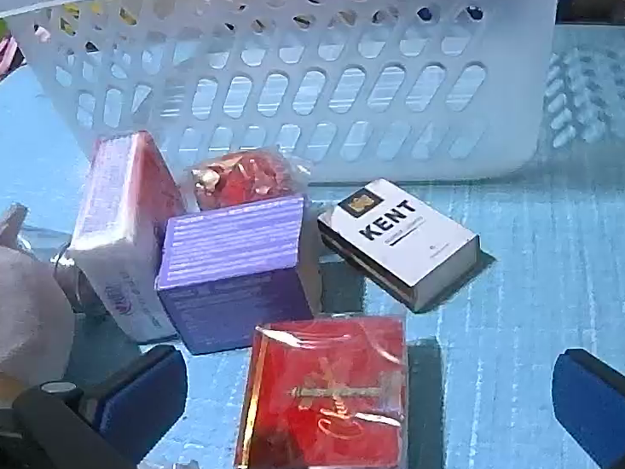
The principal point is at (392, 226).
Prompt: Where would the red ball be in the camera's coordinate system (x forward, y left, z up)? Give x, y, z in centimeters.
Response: 24.0, 4.9, 1.0

